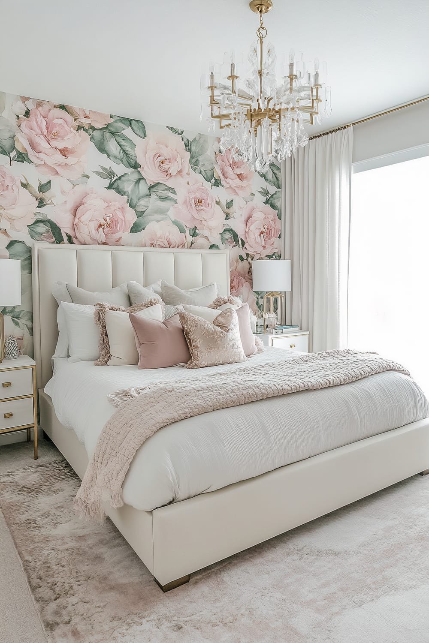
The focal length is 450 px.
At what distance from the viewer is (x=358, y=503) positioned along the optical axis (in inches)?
92.0

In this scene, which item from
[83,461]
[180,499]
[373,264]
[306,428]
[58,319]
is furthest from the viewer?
[373,264]

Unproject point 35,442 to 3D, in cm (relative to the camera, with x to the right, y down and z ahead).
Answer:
(-119, 81, 296)

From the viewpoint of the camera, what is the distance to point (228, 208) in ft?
14.4

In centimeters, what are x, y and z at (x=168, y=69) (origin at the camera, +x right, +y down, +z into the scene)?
(-30, -164, 290)

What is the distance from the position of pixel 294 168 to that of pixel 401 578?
3.77 m

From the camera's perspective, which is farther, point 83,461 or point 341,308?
point 341,308

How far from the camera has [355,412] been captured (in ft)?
7.29

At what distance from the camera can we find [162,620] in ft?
5.05

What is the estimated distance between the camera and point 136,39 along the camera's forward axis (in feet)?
8.24

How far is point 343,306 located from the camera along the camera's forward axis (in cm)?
417

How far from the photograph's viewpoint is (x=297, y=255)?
180 inches

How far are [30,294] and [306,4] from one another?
2.58m

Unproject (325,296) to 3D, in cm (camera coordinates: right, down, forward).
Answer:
(107, -24, 431)

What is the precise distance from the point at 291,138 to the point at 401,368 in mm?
1468

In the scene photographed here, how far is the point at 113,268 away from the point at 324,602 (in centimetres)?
275

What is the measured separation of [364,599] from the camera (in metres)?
1.63

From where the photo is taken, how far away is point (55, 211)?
3467mm

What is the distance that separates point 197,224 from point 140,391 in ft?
7.92

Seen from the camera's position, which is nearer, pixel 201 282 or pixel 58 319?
pixel 58 319

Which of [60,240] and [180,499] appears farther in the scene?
[60,240]

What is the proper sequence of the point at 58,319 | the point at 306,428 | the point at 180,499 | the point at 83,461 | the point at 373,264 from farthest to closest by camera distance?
the point at 373,264, the point at 58,319, the point at 83,461, the point at 306,428, the point at 180,499

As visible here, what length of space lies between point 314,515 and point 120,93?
3.05 m
